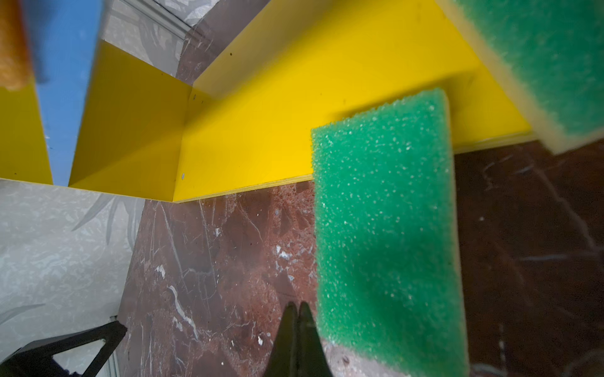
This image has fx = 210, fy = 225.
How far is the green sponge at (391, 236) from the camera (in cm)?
10.0
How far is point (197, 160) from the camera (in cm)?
30.7
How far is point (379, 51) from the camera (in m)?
0.132
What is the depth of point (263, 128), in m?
0.209
